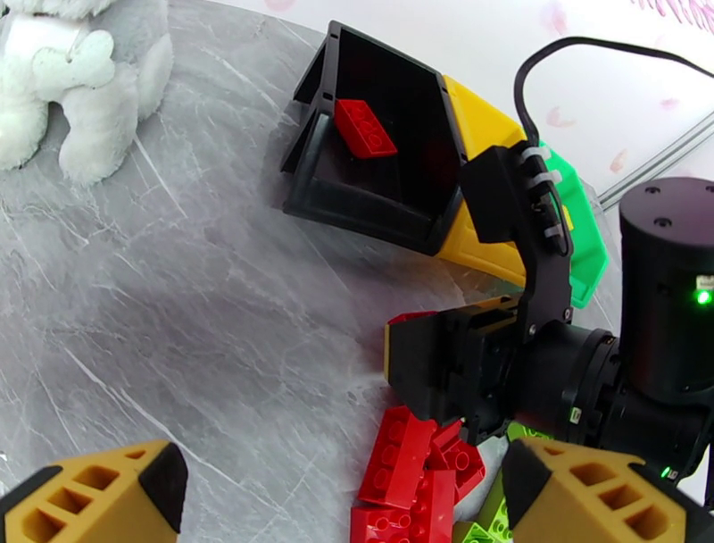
For a student exercise: find the displacement, in the gripper frame, from the fingertips to the plush husky.
Head 12.9 cm to the left, 12.5 cm up and 11.0 cm forward.

